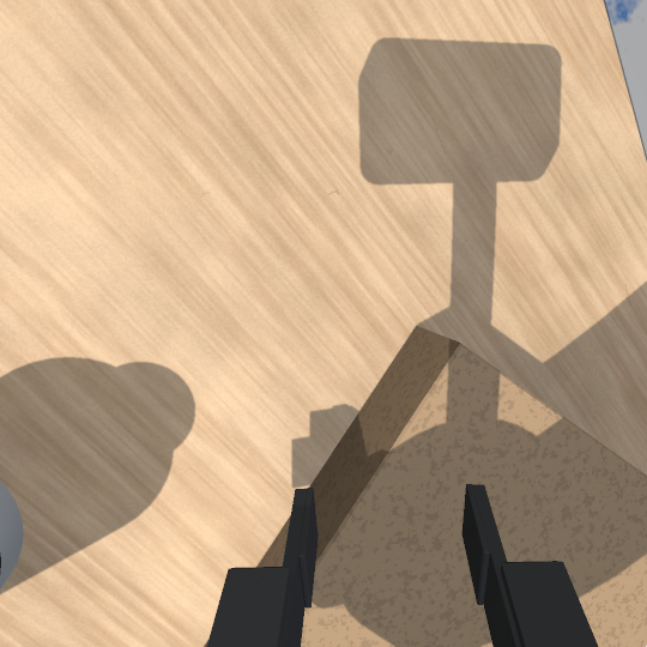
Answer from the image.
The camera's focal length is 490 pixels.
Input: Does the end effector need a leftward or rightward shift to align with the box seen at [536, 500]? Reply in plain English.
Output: Compared with the jaws, the box is off to the right.
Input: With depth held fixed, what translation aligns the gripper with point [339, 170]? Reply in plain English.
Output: Aligning the claw with point [339, 170] in the tool frame takes 1.5 centimeters left and 7.9 centimeters up.
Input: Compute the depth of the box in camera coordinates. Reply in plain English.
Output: The depth of the box is 15.3 centimeters.
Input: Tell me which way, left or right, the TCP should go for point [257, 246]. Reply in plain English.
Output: The lateral correction needed for point [257, 246] is to the left.
